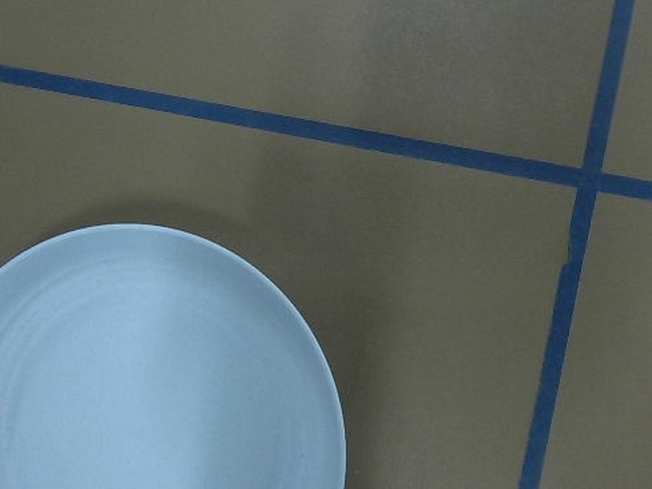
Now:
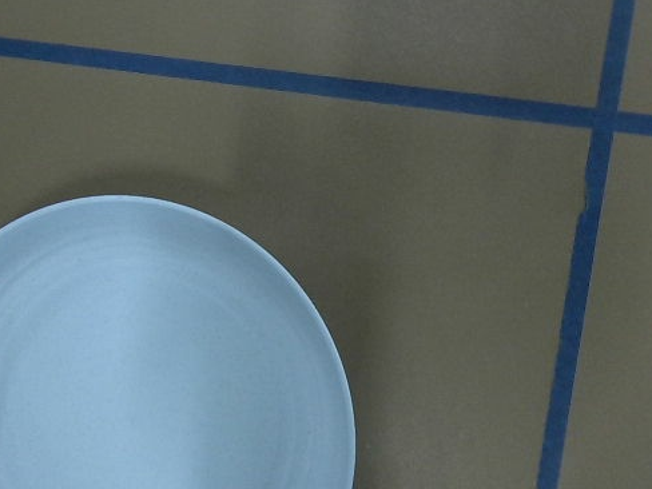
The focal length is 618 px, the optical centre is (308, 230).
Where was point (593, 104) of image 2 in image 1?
[579, 165]
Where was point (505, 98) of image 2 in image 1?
[499, 154]
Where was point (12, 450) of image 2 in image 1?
[23, 457]
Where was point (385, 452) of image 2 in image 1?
[373, 477]
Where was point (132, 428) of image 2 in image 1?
[138, 442]
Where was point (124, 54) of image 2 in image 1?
[153, 94]
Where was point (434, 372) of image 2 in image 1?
[423, 404]
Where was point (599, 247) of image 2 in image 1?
[580, 297]
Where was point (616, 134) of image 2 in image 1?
[599, 193]
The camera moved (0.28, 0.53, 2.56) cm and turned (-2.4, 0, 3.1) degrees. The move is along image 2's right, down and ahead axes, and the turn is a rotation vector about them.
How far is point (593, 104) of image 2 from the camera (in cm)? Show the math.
Same point in image 1: (579, 165)
Lens distortion: small
Without the rotation = (579, 165) rotated by (2.4, 0, -3.1) degrees = (576, 124)
Parallax in y = 124 − 104 = 20 px
Pixels from centre = 124 − 230 = -106 px
Depth = (focal length × move down − pixels from centre × move ahead) / parallax = (618 × 0.53 − (-106) × 2.56) / 20 = (327.54 − (-271.36)) / 20 = 598.9 / 20 = 29.9 cm
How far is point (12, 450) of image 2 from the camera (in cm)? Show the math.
Same point in image 1: (23, 457)
Lens distortion: small
Without the rotation = (23, 457) rotated by (2.4, 0, -3.1) degrees = (39, 443)
Parallax in x = 39 − 12 = 27 px
Pixels from centre = 39 − 308 = -269 px
Depth = (focal length × move right − pixels from centre × move ahead) / parallax = (618 × 0.28 − (-269) × 2.56) / 27 = (173.04 − (-688.64)) / 27 = 861.68 / 27 = 31.9 cm
